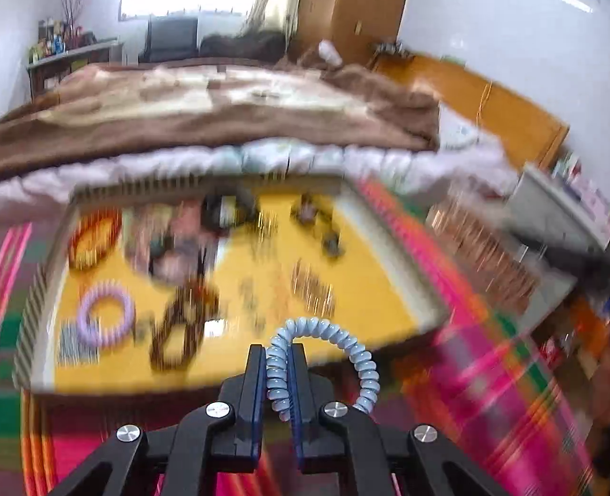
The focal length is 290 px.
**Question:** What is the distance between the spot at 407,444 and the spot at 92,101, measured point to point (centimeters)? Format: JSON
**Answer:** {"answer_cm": 93.8}

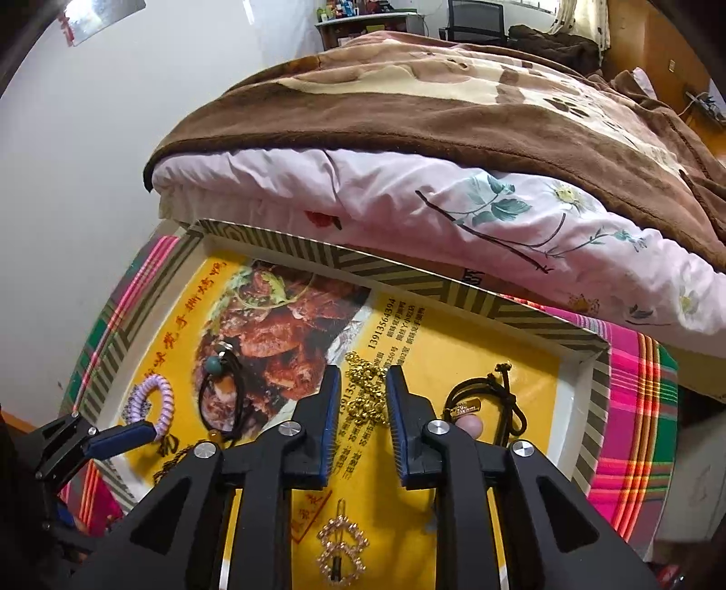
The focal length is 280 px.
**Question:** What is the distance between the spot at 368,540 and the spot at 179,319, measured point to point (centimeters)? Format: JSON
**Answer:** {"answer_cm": 21.7}

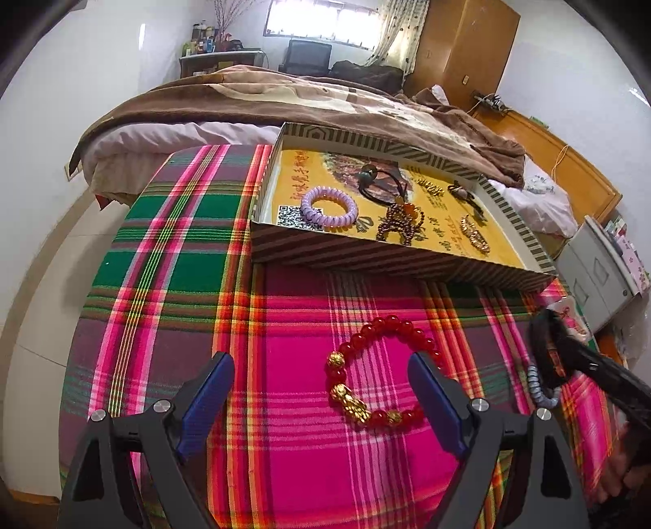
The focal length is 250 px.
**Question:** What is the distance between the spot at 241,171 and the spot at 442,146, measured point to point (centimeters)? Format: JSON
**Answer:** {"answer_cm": 81.9}

